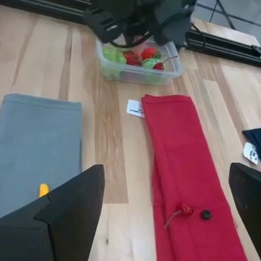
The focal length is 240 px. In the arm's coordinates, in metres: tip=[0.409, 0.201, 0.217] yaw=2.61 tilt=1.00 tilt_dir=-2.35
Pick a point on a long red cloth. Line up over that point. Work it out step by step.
Long red cloth: pixel (184, 174)
Where the gripper would land: (86, 244)
Offset right in the picture ≈ 0.144 m
Offset up in the picture ≈ 0.114 m
Picture right, in the arm's axes = (cos(yaw), sin(yaw)) = (cos(2.61), sin(2.61)) = (-0.862, 0.507)
Picture up, in the arm's axes = (-sin(yaw), cos(yaw)) = (-0.507, -0.862)
Move = offset right * picture right + offset up * picture up = 0.144 * (-0.862, 0.507) + 0.114 * (-0.507, -0.862) = (-0.182, -0.025) m
Goal = tip + move = (0.409, 0.201) + (-0.182, -0.025) = (0.227, 0.176) m
Distance to move = sqrt((-0.182)^2 + (-0.025)^2) = 0.184 m
Lined up already (within 0.02 m)? 0.184 >= 0.02, so no
